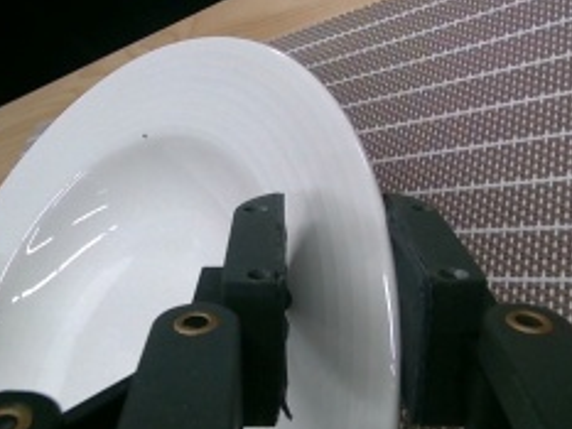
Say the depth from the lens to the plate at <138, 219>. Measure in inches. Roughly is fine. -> 7 inches
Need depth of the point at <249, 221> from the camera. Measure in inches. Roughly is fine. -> 3 inches
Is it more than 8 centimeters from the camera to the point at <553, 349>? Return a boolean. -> false
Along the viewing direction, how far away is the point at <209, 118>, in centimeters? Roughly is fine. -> 15 centimeters
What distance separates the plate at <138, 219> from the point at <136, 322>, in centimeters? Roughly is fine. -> 4 centimeters
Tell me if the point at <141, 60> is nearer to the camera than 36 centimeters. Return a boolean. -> true
